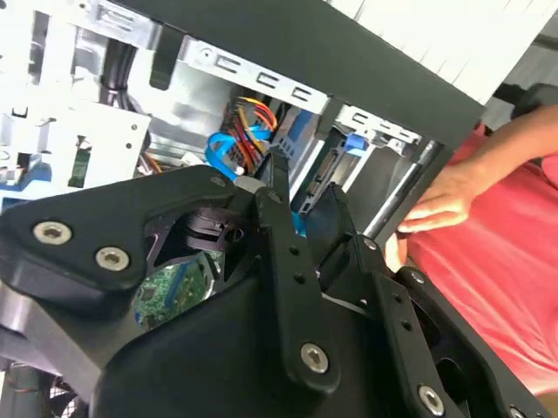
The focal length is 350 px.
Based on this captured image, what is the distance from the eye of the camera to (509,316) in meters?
0.663

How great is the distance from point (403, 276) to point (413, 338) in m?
0.038

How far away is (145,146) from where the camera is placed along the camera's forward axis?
0.218 metres

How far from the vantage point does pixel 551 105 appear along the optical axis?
2.110ft

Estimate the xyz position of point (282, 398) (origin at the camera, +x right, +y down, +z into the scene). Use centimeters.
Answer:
(0.1, 3.3, 5.9)

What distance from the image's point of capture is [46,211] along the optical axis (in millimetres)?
69

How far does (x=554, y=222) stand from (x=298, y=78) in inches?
26.98

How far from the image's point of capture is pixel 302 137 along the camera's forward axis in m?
0.255

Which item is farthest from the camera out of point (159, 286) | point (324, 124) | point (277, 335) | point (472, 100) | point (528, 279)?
point (528, 279)

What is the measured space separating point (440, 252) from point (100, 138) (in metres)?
0.775

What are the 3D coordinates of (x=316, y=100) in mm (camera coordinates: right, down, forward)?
(21, -59, 189)

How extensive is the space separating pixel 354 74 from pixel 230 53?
0.228 feet

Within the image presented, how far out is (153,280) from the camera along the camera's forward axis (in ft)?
1.440

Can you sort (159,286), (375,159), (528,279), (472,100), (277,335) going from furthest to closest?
(528,279) > (159,286) > (375,159) > (472,100) > (277,335)

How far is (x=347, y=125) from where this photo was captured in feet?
0.691

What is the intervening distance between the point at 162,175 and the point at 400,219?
235mm

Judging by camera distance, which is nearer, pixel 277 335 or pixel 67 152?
pixel 277 335

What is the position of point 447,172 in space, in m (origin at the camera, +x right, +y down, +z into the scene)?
(0.274, -0.056, 0.553)

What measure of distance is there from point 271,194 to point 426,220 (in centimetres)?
47.4

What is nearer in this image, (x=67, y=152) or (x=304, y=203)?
(x=67, y=152)

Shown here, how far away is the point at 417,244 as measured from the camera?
2.750ft

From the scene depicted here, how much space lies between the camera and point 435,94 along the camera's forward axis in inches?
8.62
